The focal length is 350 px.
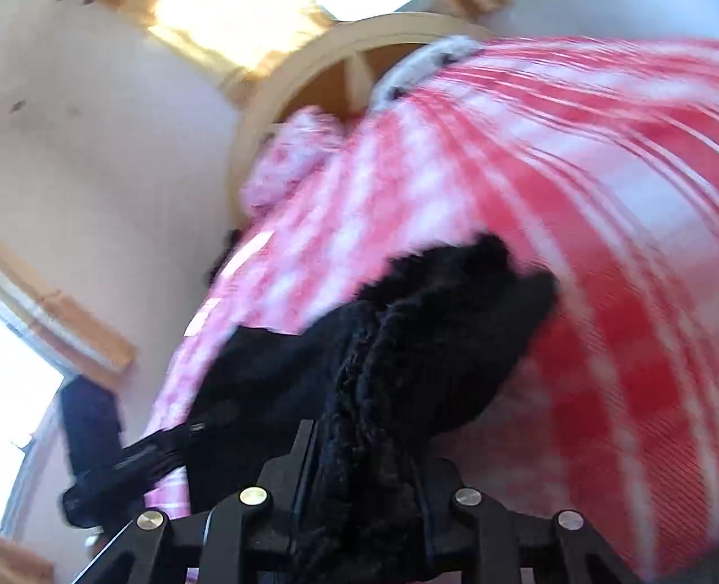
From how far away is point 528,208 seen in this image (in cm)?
25.3

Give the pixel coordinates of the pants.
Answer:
[436, 323]

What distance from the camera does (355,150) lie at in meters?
1.117

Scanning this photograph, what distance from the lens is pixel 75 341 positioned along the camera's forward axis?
1.220 metres

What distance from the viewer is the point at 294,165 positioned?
4.465 ft

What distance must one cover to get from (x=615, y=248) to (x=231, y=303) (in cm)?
89.1

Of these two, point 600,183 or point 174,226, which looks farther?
point 174,226

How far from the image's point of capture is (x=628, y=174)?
0.182 meters

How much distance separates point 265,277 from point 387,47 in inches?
55.99

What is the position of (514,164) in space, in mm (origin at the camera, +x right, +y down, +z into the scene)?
(180, -154, 359)

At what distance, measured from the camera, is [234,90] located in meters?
1.604

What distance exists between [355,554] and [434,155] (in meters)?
0.614

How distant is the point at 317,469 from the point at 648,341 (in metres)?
0.163

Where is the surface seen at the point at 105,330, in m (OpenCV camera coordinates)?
(-1.307, 0.154, 1.430)

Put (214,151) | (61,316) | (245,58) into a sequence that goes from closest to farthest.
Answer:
(61,316), (245,58), (214,151)

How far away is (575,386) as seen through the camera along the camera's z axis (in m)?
0.144

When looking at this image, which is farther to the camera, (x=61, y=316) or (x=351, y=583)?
(x=61, y=316)

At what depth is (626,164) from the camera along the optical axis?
0.191 metres
